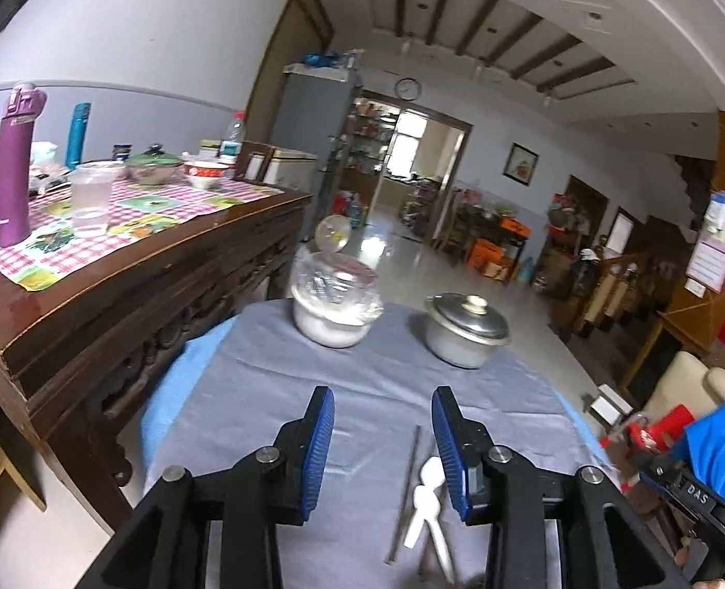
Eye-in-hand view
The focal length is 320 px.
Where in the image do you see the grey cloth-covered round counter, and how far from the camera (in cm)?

(288, 373), 52 cm

